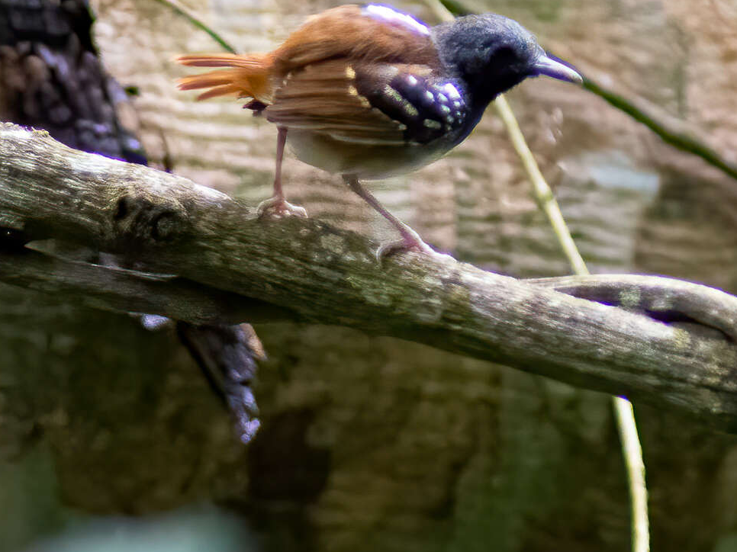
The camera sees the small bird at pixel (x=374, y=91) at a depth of 51 cm.
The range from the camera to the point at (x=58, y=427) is 59 cm.
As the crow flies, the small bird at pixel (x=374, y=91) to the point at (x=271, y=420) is 14 cm.
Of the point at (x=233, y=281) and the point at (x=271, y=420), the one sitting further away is the point at (x=271, y=420).
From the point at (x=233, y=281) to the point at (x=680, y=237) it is 23 cm.
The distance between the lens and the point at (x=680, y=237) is 64 cm.
